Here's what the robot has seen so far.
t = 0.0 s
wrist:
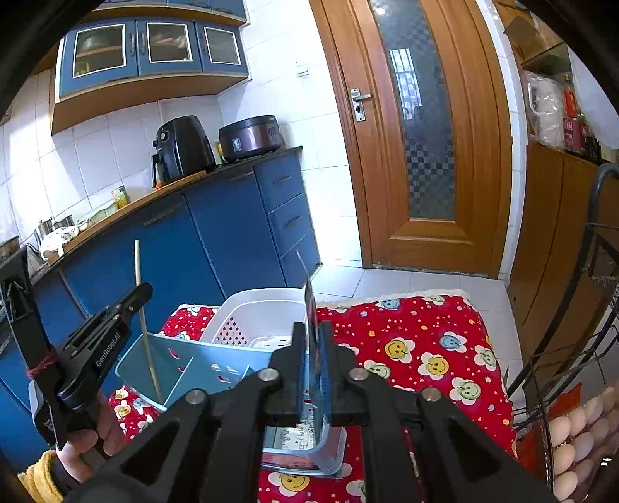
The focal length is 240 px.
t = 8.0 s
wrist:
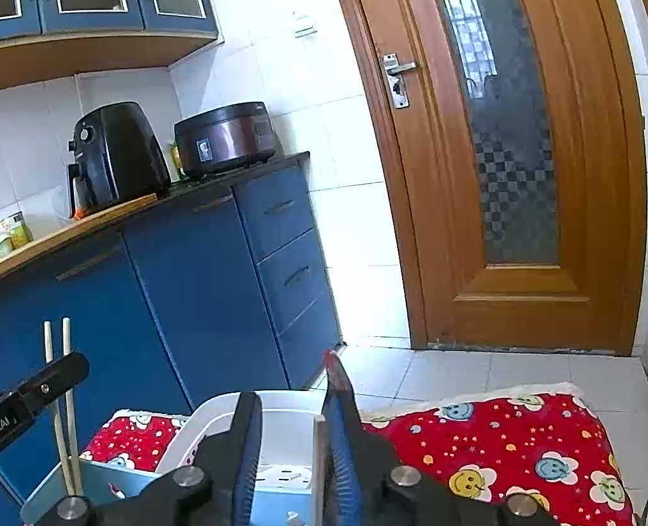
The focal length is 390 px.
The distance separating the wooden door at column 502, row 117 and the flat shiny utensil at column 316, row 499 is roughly 1183 mm.
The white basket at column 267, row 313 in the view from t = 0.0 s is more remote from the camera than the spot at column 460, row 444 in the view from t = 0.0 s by 279 mm.
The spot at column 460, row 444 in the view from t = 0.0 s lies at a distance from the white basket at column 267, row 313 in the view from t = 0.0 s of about 298 mm.
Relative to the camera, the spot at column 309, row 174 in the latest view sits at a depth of 1382 mm.
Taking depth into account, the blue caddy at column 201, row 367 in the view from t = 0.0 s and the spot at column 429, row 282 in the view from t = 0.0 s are 1293 mm apart.
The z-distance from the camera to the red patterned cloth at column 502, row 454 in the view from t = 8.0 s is 277 mm.
